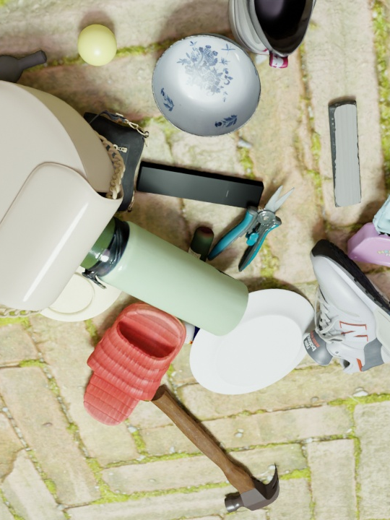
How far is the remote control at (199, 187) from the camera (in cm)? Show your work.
Edge pixels: (138, 175), (261, 196)
Real size across the line of sight ≈ 14.9 cm
Apparent size = √((261 − 138)² + (196 − 175)²) = 125 px
Focal length ≈ 660 px
Depth = focal length × real size ÷ apparent size = 660 × 14.9 ÷ 125 = 78.7 cm
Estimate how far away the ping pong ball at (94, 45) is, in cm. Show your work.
Edge pixels: (98, 23), (98, 66)
Real size across the line of sight ≈ 4.4 cm
Apparent size = 66 − 23 = 43 px
Depth = focal length × real size ÷ apparent size = 660 × 4.4 ÷ 43 = 67.5 cm
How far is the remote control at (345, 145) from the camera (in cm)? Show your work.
Edge pixels: (340, 98), (348, 206)
Real size across the line of sight ≈ 12.8 cm
Apparent size = √((348 − 340)² + (206 − 98)²) = 108 px
Depth = focal length × real size ÷ apparent size = 660 × 12.8 ÷ 108 = 78.2 cm
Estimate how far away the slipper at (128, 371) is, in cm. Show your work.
Edge pixels: (159, 310), (96, 420)
Real size across the line of sight ≈ 17.3 cm
Apparent size = √((159 − 96)² + (420 − 310)²) = 127 px
Depth = focal length × real size ÷ apparent size = 660 × 17.3 ÷ 127 = 89.9 cm
